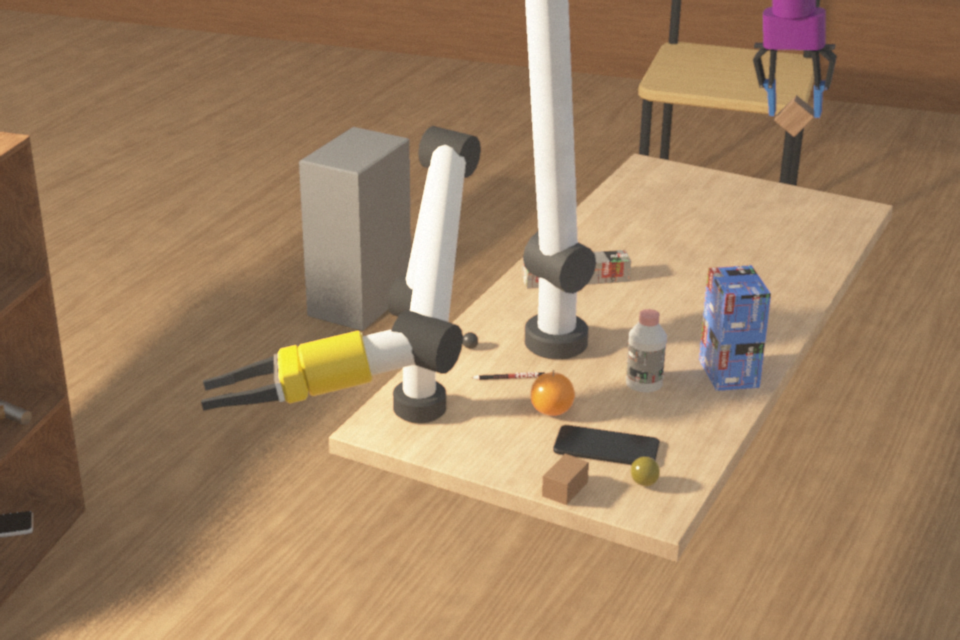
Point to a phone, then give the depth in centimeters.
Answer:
(604, 444), 207.1 centimeters

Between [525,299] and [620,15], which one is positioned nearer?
[525,299]

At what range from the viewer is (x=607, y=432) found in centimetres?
209.7

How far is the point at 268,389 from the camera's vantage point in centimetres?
164.8

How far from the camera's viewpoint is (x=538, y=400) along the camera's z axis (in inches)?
83.53

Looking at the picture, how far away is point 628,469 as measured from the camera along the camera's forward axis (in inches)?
80.04

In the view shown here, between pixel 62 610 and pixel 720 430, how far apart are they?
1.352 meters

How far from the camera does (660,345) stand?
2173mm

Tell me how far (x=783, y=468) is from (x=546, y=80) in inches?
55.92

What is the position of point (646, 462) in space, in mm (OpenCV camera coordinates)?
(223, 191, 1980)

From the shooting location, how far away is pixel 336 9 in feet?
17.970

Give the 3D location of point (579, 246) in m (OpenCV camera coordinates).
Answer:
(0.149, -0.110, 2.212)

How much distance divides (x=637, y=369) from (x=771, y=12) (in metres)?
0.661

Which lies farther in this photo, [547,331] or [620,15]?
[620,15]

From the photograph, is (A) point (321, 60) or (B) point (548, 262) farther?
(A) point (321, 60)

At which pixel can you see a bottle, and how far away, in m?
(646, 353), 2.174 m

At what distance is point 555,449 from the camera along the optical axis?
6.759ft

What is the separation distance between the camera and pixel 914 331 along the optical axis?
371.3cm

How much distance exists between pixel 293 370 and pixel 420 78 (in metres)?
3.714
